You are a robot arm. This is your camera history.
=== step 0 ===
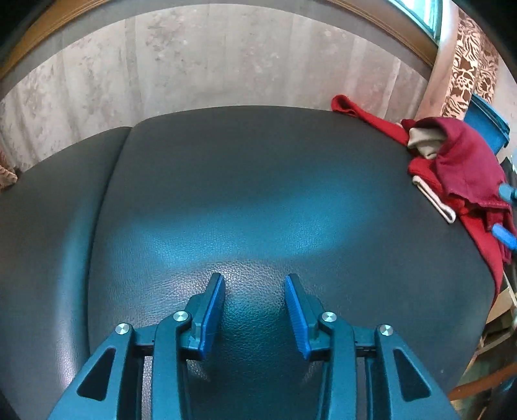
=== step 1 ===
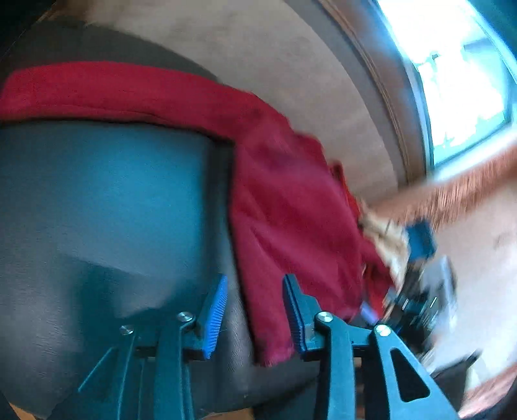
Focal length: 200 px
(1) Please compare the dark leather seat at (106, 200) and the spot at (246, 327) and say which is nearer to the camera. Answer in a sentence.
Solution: The dark leather seat at (106, 200) and the spot at (246, 327) differ in depth, and the closer of them is the dark leather seat at (106, 200).
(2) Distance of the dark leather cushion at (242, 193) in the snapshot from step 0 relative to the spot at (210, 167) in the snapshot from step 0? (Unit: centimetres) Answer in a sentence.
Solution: Measured in 3D, the distance from the spot at (210, 167) in the snapshot from step 0 to the dark leather cushion at (242, 193) in the snapshot from step 0 is 5.8 cm.
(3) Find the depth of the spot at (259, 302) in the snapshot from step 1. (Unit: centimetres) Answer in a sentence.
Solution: Relative to the camera, the spot at (259, 302) in the snapshot from step 1 sits at a depth of 16.3 cm.
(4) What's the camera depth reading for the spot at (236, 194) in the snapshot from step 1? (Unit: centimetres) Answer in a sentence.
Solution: In camera coordinates, the spot at (236, 194) in the snapshot from step 1 has a depth of 19.6 cm.
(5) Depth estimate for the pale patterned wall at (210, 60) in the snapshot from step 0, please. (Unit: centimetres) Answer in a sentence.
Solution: The camera is separated from the pale patterned wall at (210, 60) in the snapshot from step 0 by 31.1 cm.
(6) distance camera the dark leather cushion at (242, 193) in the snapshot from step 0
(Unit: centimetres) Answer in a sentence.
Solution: Looking through the camera, the dark leather cushion at (242, 193) in the snapshot from step 0 is about 19.4 cm away.
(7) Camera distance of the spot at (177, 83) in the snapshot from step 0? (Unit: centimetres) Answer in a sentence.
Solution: The spot at (177, 83) in the snapshot from step 0 is at a depth of 32.3 cm.
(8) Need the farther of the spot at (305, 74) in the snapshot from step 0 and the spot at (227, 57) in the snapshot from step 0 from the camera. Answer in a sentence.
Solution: When the spot at (305, 74) in the snapshot from step 0 and the spot at (227, 57) in the snapshot from step 0 are compared by camera distance, the farther is the spot at (305, 74) in the snapshot from step 0.
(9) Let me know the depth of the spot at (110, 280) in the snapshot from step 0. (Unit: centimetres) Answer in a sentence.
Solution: The spot at (110, 280) in the snapshot from step 0 sits 12.4 cm from the camera.
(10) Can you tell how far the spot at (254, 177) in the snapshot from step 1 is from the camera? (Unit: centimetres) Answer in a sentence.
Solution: The distance between the lens and the spot at (254, 177) in the snapshot from step 1 is 20.9 cm.
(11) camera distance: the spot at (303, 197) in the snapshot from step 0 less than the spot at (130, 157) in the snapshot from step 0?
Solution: Yes.
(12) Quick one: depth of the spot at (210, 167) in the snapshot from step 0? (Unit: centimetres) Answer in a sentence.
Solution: The distance between the lens and the spot at (210, 167) in the snapshot from step 0 is 21.7 cm.
